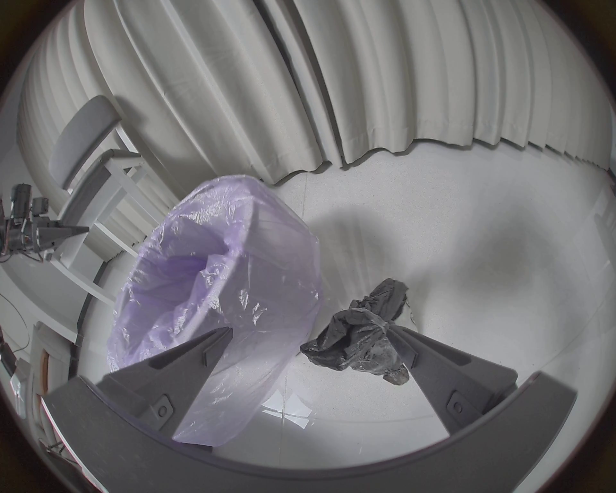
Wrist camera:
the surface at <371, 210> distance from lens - 40.7 cm.
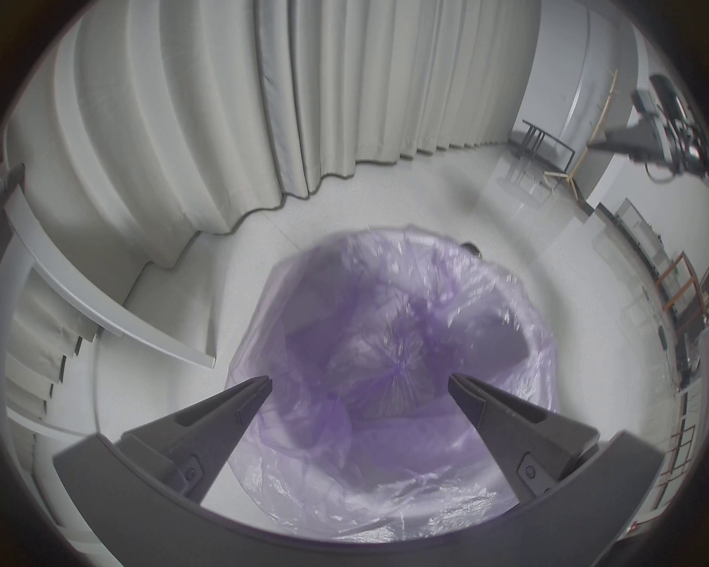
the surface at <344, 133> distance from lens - 55.9 cm.
